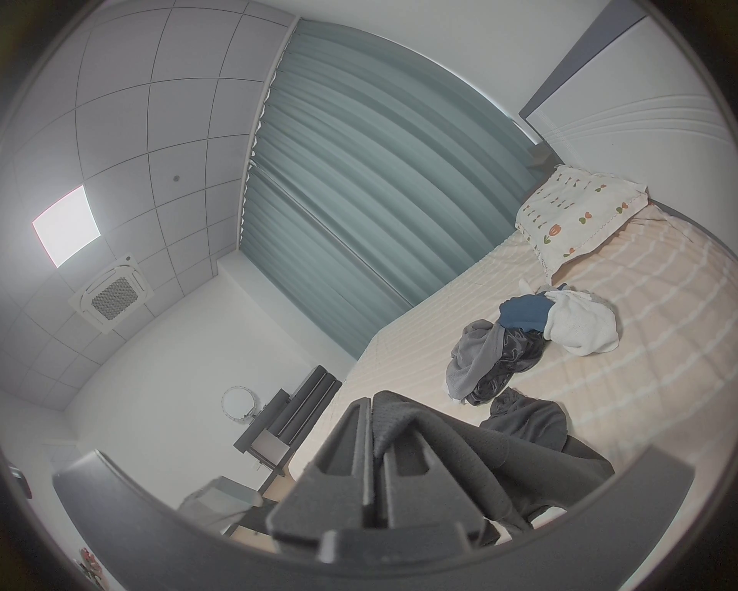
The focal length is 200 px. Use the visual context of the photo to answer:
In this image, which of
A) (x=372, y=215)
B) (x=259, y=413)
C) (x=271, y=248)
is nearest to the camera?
(x=372, y=215)

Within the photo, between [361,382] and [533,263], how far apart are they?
118.5 cm

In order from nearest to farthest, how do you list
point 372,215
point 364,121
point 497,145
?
point 497,145, point 364,121, point 372,215

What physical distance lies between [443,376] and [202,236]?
3.15m

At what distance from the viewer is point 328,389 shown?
9.279ft

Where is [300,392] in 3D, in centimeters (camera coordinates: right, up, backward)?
(-96.8, -138.3, -260.4)

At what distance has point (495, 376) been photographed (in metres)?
0.45

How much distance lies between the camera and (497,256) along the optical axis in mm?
988

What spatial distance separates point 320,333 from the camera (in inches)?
124.98

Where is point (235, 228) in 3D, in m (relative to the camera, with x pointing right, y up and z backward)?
(-2.088, 1.062, -2.692)

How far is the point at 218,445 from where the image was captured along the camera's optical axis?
194.5cm

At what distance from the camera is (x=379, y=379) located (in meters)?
1.11

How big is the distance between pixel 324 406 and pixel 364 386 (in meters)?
1.86

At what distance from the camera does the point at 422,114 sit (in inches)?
42.14

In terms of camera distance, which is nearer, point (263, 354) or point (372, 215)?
point (372, 215)

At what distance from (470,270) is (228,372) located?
3318 mm

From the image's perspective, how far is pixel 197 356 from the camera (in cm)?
236.8

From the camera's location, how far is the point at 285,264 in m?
2.71

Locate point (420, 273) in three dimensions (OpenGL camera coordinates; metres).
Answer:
(0.486, 0.210, -1.825)

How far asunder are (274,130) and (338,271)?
1712 millimetres

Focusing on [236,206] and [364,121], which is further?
[236,206]

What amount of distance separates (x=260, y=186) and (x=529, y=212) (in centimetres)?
267.1
